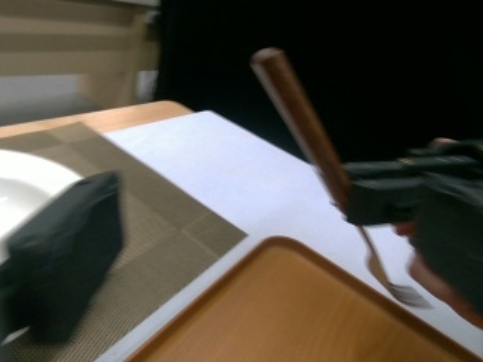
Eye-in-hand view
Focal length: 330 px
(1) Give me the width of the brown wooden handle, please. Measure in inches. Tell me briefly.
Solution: The brown wooden handle is roughly 0.5 inches across.
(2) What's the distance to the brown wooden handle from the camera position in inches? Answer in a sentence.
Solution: The image puts the brown wooden handle at a depth of 5.2 inches.
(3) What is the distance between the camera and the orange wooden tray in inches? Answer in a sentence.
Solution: The camera sees the orange wooden tray at a depth of 11.1 inches.
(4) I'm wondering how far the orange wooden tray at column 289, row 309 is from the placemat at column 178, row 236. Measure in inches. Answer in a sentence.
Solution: distance from the placemat at column 178, row 236 to the orange wooden tray at column 289, row 309 is roughly 5.0 inches
